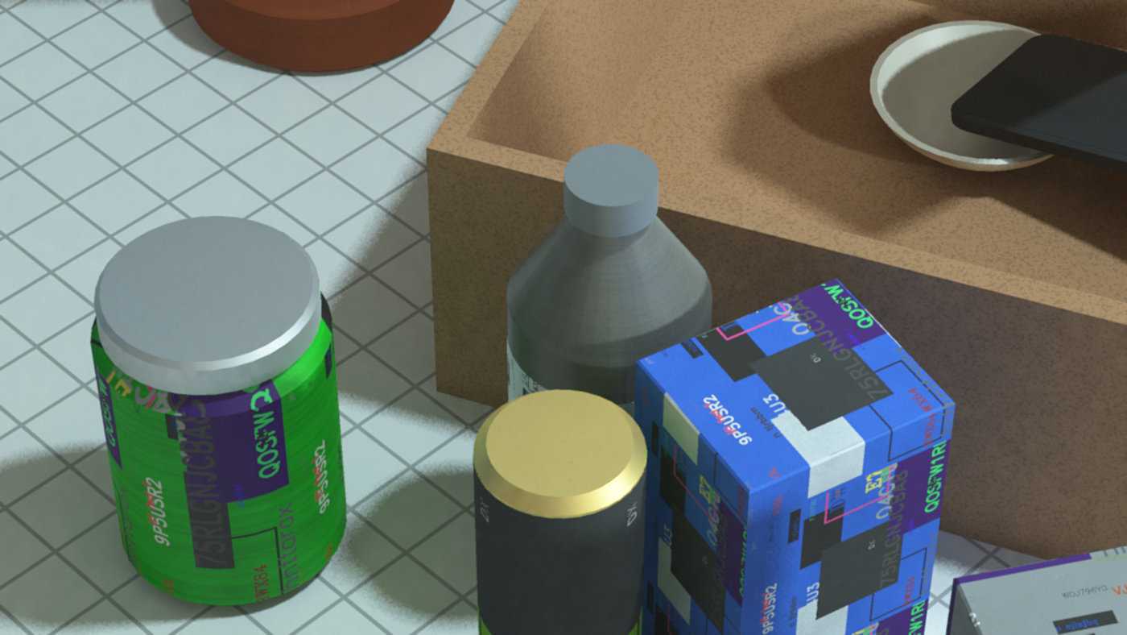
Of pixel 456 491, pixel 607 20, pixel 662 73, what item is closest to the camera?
pixel 456 491

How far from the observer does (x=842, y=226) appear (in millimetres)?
1142

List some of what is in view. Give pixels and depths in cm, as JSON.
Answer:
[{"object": "jar", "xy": [220, 409], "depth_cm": 93.2}]

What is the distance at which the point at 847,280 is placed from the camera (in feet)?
3.17

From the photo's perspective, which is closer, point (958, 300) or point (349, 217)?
point (958, 300)

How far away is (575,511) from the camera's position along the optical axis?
86.0 centimetres

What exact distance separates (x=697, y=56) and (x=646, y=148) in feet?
0.21

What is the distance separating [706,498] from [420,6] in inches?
15.15

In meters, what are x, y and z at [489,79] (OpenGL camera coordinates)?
(-0.026, 0.085, -1.024)

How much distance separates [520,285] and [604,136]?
0.819ft

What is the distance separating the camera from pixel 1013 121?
3.716 ft

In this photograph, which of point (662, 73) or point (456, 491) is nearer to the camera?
point (456, 491)

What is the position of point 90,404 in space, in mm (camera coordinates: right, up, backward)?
(-177, -32, -1075)

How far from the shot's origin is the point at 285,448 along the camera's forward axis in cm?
95.5

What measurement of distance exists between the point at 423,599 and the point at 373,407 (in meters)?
0.10

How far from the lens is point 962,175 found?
3.821 ft

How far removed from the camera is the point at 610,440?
0.88 meters

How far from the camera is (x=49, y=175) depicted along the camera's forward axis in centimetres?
116.9
